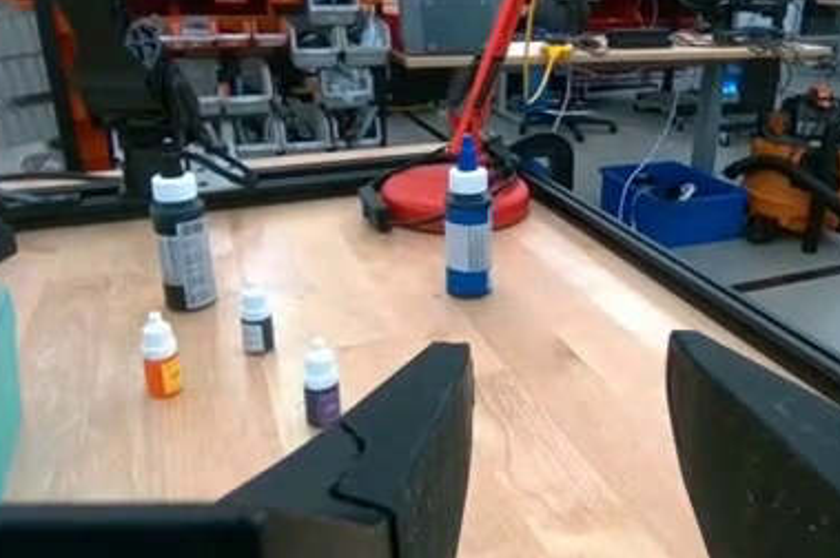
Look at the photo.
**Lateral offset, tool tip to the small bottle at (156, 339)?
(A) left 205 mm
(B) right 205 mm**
(A)

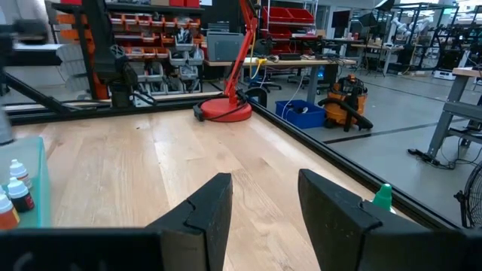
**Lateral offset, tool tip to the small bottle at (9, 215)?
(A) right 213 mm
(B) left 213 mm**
(B)

